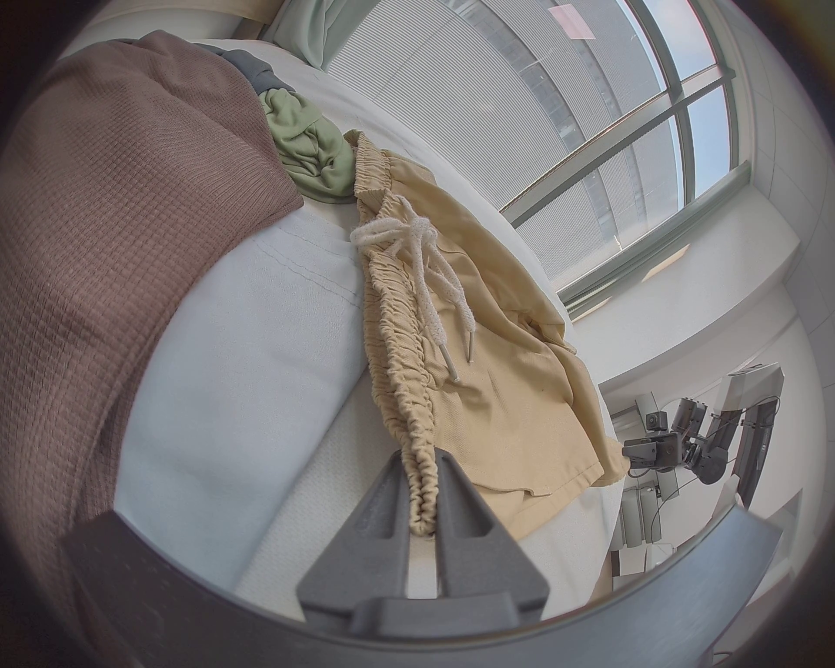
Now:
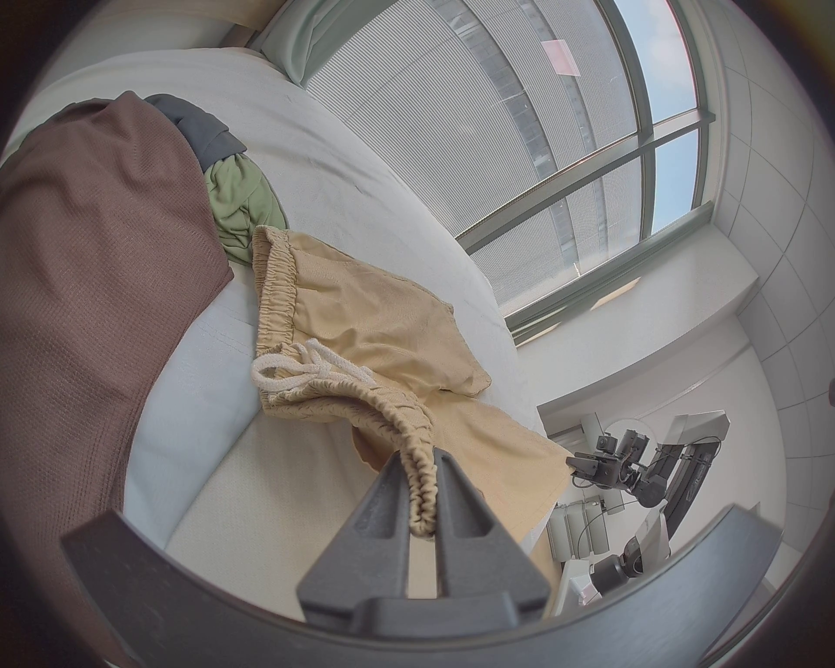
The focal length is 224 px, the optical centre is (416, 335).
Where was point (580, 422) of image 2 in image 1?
[636, 402]
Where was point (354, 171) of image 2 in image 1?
[399, 137]
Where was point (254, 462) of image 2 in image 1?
[358, 463]
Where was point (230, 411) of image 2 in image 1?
[317, 379]
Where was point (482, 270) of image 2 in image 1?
[528, 244]
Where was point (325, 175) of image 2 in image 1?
[375, 134]
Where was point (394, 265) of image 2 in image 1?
hidden
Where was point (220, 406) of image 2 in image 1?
[300, 371]
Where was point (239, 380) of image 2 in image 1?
[327, 330]
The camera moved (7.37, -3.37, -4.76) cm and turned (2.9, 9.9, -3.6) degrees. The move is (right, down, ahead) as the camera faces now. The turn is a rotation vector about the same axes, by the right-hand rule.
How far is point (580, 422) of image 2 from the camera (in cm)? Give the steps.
Same point in image 1: (636, 402)
Lens distortion: too large to triangulate
Depth by eye ≈ 186.5 cm
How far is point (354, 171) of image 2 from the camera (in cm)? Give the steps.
Same point in image 1: (399, 137)
Lens distortion: too large to triangulate
Depth by eye ≈ 49.8 cm
